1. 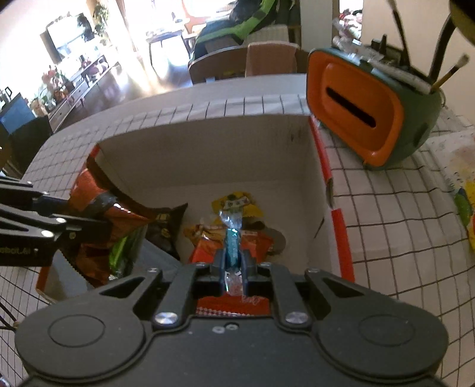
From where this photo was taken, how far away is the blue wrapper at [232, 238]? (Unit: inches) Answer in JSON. {"estimate_in": 5}
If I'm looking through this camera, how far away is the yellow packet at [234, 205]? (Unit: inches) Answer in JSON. {"estimate_in": 10}
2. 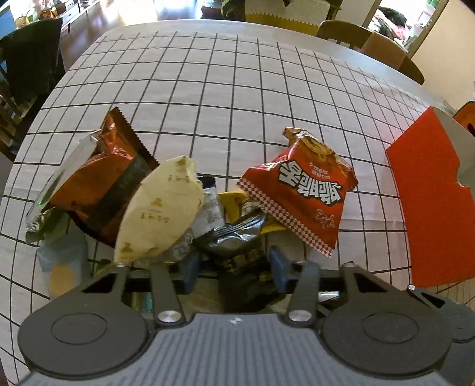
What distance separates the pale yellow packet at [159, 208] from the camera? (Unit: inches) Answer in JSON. {"estimate_in": 5}
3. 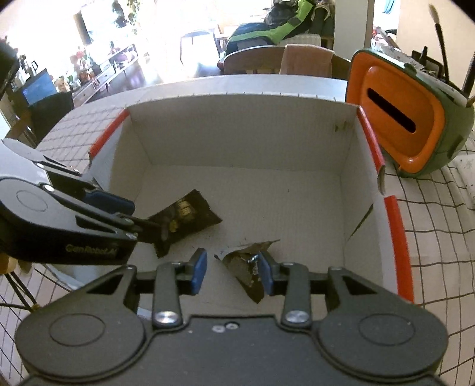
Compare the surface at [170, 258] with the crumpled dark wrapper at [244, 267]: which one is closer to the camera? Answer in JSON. {"estimate": "crumpled dark wrapper at [244, 267]"}
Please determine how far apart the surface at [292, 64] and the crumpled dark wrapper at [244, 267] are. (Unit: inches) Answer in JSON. {"estimate_in": 25}
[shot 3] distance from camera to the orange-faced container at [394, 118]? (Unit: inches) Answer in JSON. {"estimate_in": 9}
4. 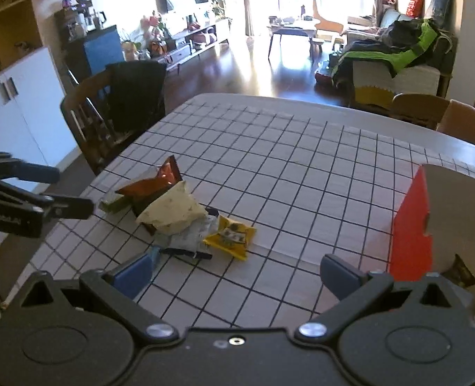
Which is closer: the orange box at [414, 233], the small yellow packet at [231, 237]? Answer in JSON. {"estimate": "orange box"}
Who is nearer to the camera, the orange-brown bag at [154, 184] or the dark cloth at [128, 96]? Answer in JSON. {"estimate": "orange-brown bag"}
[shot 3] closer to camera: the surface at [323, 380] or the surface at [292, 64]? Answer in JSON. {"estimate": "surface at [323, 380]"}
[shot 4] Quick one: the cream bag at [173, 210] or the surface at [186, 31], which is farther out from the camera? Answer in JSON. {"estimate": "surface at [186, 31]"}
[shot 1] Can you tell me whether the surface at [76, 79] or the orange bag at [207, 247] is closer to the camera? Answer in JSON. {"estimate": "orange bag at [207, 247]"}
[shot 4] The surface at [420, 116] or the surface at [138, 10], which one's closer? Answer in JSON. {"estimate": "surface at [420, 116]"}
